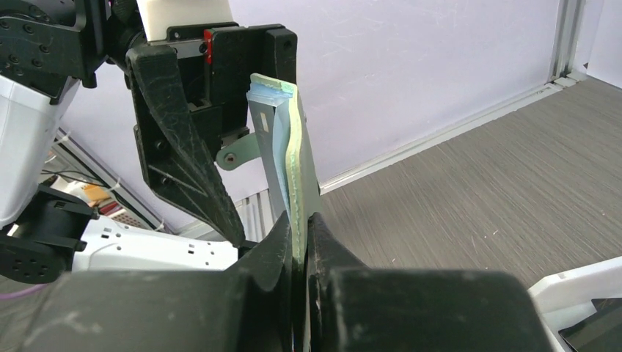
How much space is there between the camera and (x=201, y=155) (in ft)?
0.602

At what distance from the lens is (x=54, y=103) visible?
0.825 feet

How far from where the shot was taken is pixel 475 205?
1.804 ft

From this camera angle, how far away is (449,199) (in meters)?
0.578

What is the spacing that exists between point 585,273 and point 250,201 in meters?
0.630

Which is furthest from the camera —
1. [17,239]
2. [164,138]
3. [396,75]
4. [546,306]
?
[396,75]

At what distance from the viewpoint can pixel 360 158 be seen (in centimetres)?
79.4

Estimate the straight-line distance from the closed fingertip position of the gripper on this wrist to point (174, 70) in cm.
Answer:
10.4

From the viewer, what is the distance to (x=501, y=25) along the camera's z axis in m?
0.646

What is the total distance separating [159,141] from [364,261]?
0.440 meters

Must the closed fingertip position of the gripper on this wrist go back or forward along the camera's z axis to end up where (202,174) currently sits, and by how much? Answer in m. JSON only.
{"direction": "forward", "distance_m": 0.035}

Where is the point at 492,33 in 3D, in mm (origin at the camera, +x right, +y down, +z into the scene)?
(386, -305, 653)

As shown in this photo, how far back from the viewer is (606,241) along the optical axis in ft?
1.430

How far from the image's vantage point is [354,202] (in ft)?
2.166

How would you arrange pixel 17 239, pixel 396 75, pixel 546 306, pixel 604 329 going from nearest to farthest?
pixel 17 239 → pixel 604 329 → pixel 546 306 → pixel 396 75

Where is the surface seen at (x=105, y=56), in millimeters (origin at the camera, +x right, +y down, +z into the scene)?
(-155, -95, 241)

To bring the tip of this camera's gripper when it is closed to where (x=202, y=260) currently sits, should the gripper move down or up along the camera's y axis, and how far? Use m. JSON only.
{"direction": "down", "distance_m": 0.091}

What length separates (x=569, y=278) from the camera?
357 mm

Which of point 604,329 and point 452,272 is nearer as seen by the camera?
point 452,272

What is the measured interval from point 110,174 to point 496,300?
2.552 feet

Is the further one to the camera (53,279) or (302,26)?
(302,26)

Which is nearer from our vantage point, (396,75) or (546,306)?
(546,306)

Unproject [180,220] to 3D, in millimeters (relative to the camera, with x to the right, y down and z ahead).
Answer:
(-319, 102, 796)

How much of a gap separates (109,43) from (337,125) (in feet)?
1.751

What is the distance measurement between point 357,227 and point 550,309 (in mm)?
309

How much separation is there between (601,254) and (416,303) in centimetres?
56.1

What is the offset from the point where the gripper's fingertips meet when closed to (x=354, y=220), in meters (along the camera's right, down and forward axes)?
(0.097, 0.062, 0.478)
